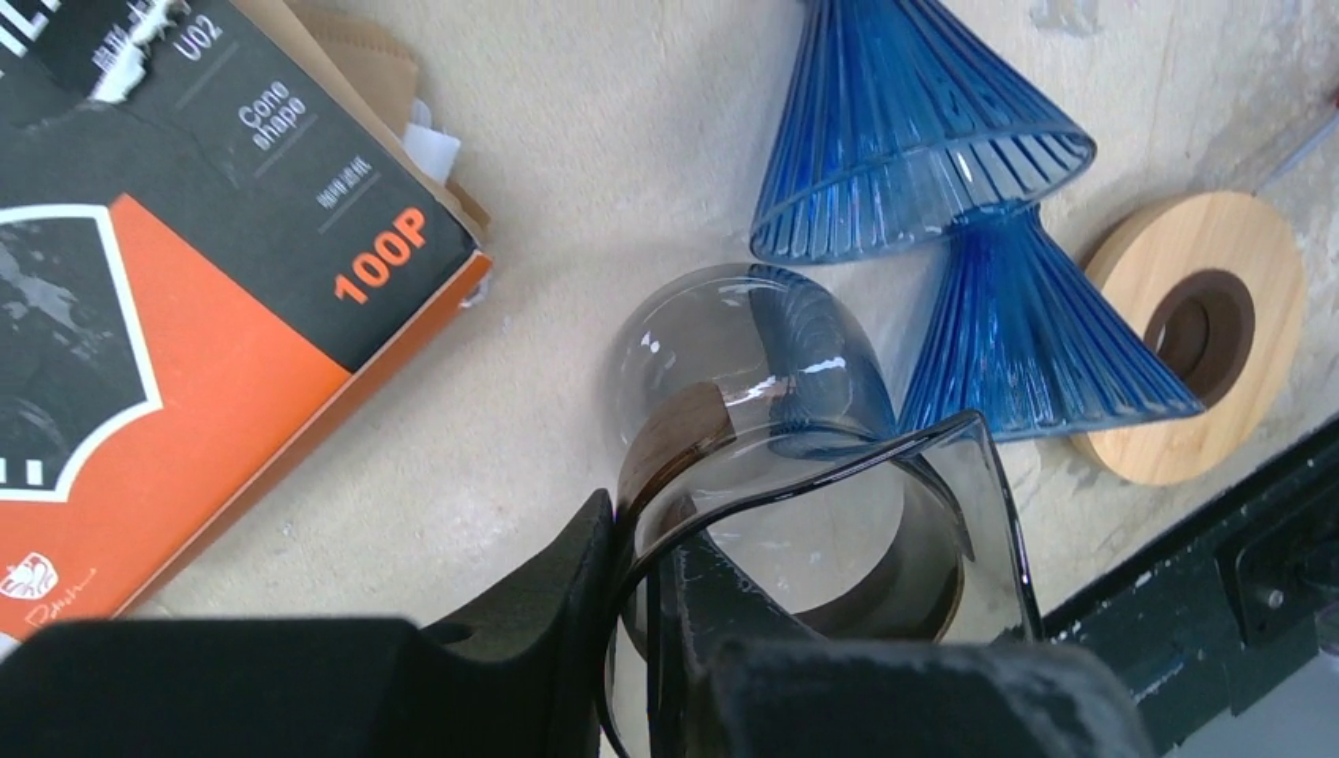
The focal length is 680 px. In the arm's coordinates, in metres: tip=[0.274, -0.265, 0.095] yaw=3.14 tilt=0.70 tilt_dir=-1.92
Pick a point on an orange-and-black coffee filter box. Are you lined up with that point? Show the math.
Orange-and-black coffee filter box: pixel (239, 261)
Spot straight below the gripper: (583, 412)
Offset right in the image ~ -0.080 m
Offset up in the image ~ 0.050 m
Image right, in the arm's axes = (cos(yaw), sin(yaw)) = (cos(3.14), sin(3.14)) = (-1.000, 0.002)
Image up, in the arm's axes = (-sin(yaw), cos(yaw)) = (-0.002, -1.000)
Move = offset right * image right + offset up * image up = -0.080 * (-1.000, 0.002) + 0.050 * (-0.002, -1.000) = (0.080, -0.050) m
Target = tip + move = (0.274, -0.265) + (0.080, -0.050) = (0.354, -0.315) m
Distance to move = sqrt(0.080**2 + (-0.050)**2) = 0.094 m
Lined up (within 0.02 m)? 0.094 >= 0.02, so no
